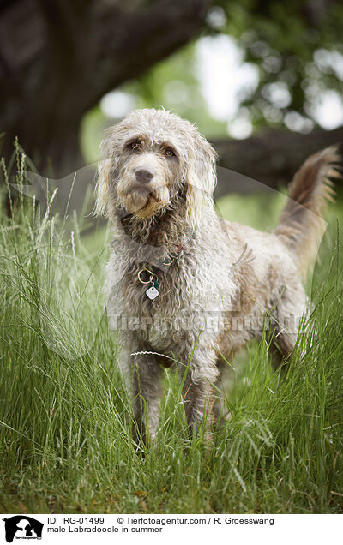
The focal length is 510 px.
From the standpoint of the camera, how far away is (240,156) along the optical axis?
3314 mm

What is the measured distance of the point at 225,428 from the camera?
8.46 ft

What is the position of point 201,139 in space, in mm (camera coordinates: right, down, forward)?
(156, -682, 2619)

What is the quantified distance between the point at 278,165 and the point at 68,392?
214 centimetres

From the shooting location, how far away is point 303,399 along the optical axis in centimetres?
259

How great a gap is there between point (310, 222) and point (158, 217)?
4.50 ft

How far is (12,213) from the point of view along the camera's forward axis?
3.05 metres

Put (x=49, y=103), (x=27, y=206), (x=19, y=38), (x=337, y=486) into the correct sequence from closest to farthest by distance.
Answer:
(x=337, y=486) < (x=27, y=206) < (x=49, y=103) < (x=19, y=38)

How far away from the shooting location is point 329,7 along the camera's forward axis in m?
8.91

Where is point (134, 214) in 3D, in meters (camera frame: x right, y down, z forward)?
(-0.18, -0.29, 2.54)

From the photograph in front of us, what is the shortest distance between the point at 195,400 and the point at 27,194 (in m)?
1.50

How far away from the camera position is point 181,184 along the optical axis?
8.29 feet

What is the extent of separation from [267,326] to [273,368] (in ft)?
0.83

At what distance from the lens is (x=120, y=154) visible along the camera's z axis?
8.30ft

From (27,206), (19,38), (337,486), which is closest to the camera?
(337,486)

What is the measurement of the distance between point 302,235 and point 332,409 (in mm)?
1283

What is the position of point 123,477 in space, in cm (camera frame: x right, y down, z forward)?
(-23, 100, 250)

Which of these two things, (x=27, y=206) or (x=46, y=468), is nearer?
(x=46, y=468)

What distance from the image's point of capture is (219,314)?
9.16 ft

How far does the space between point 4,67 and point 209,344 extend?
19.8 ft

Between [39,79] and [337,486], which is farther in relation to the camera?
[39,79]

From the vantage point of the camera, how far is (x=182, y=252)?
270cm

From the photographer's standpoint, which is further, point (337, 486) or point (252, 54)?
point (252, 54)
